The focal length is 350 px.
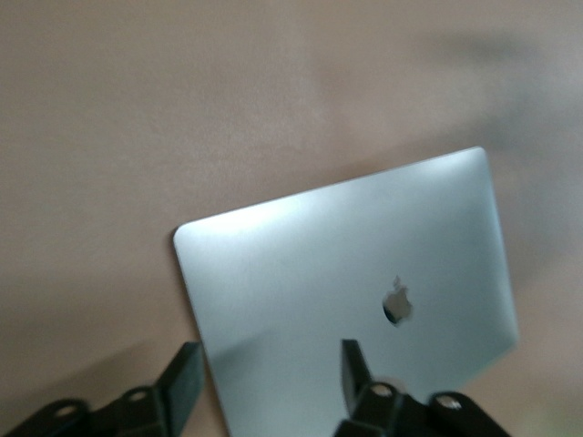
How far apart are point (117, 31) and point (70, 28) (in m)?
0.023

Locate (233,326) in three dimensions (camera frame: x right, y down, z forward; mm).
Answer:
(-39, 67, 228)

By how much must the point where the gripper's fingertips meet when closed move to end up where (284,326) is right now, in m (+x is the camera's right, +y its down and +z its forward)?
(0.004, 0.010, 0.081)

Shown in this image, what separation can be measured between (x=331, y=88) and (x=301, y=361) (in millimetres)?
205

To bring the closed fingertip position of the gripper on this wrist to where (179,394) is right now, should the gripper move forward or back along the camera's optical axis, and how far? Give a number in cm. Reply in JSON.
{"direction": "back", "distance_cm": 3.2}

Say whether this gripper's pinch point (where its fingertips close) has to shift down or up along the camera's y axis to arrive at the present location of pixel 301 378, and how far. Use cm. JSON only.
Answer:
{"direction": "down", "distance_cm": 4.9}

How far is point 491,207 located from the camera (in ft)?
1.156

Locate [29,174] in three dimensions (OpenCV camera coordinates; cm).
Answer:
(-13.9, -2.5, 18.3)

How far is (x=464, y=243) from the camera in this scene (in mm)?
331

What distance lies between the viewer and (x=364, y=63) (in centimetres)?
28.7

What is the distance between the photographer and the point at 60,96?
191 millimetres

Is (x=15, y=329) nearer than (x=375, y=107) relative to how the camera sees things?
Yes

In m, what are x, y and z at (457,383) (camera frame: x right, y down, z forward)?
(0.151, 0.149, 0.324)

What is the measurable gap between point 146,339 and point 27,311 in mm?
61

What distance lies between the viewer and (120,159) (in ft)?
0.668

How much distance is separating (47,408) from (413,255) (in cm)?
26.5

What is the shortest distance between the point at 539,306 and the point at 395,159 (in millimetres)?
262

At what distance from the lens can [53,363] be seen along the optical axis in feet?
0.611

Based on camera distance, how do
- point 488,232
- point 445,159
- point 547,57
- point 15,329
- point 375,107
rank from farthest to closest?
point 547,57, point 488,232, point 445,159, point 375,107, point 15,329

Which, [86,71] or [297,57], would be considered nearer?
[86,71]

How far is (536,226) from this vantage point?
0.397 metres

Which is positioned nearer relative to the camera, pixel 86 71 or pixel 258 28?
pixel 86 71

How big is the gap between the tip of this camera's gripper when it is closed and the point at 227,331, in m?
0.071

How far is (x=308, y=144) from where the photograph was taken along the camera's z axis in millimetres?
261

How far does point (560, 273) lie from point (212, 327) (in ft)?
1.374

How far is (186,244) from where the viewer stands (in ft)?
0.707

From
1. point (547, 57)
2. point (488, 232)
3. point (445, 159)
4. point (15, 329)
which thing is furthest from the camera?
point (547, 57)
